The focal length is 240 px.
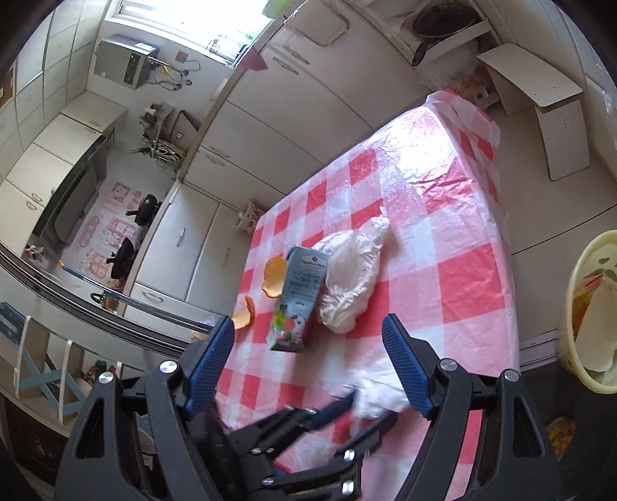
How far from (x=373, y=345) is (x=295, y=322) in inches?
3.39

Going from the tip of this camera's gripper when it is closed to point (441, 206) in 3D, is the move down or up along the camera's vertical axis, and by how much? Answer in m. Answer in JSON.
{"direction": "up", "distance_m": 0.087}

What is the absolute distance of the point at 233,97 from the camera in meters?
0.919

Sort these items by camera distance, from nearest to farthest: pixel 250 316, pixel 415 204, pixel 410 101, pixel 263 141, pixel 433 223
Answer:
pixel 433 223 → pixel 415 204 → pixel 250 316 → pixel 410 101 → pixel 263 141

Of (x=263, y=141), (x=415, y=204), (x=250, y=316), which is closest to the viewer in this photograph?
(x=415, y=204)

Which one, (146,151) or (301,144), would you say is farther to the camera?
(146,151)

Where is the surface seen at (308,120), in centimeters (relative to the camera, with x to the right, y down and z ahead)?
(-0.4, -67.6, 102.7)

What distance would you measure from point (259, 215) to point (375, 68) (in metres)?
1.142

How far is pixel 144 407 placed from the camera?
0.057 metres

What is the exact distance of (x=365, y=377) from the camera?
0.187 metres

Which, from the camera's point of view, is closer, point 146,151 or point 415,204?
point 415,204

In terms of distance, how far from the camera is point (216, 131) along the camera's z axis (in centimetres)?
110.3

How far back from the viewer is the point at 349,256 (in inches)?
10.22

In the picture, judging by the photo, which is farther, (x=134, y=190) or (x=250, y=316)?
(x=134, y=190)

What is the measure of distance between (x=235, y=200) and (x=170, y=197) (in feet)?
1.558

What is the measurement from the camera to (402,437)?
13.8cm

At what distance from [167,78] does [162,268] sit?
140.2 centimetres

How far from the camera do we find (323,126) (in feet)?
3.455

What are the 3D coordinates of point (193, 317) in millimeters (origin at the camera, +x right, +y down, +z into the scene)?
(-679, 351, 1247)

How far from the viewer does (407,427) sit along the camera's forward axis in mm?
141

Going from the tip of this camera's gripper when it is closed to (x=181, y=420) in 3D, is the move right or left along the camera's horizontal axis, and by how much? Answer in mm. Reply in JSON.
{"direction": "left", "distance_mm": 39}

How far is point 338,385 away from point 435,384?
0.173m

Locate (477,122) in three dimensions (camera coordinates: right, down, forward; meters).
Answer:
(0.342, -0.277, 0.333)

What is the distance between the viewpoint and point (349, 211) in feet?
1.071

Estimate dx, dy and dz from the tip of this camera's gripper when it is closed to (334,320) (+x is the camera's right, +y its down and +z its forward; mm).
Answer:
(24, 26, 102)

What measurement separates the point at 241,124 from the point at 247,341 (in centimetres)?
110.7

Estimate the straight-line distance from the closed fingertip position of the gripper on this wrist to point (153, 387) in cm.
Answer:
8.9
